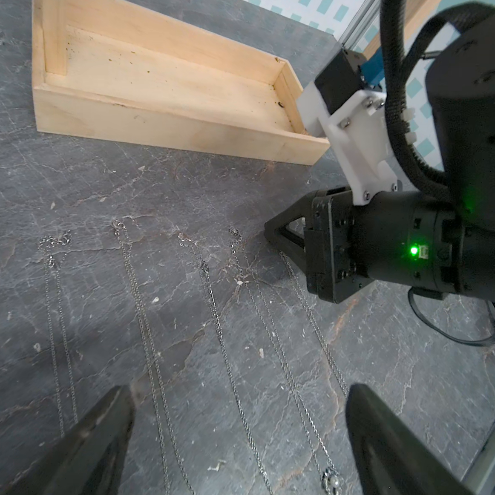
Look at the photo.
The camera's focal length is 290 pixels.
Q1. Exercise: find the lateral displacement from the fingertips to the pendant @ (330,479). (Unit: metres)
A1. right by 0.068 metres

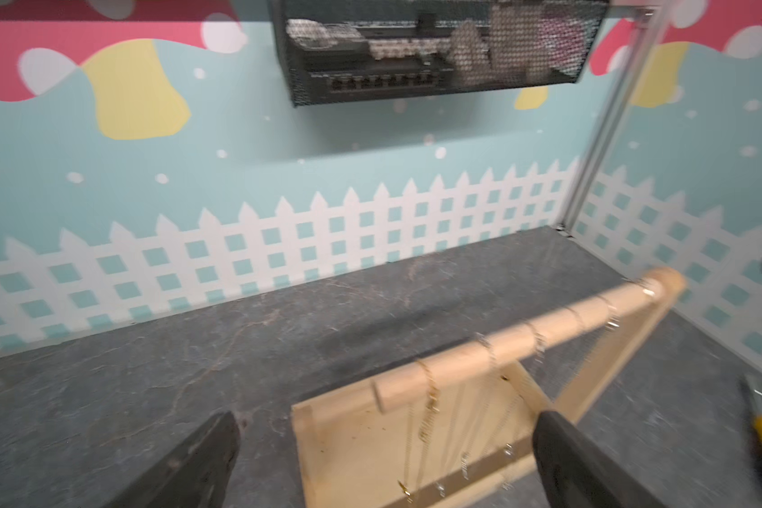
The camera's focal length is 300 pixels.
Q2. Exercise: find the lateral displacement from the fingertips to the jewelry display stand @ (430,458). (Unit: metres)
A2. right by 0.061 metres

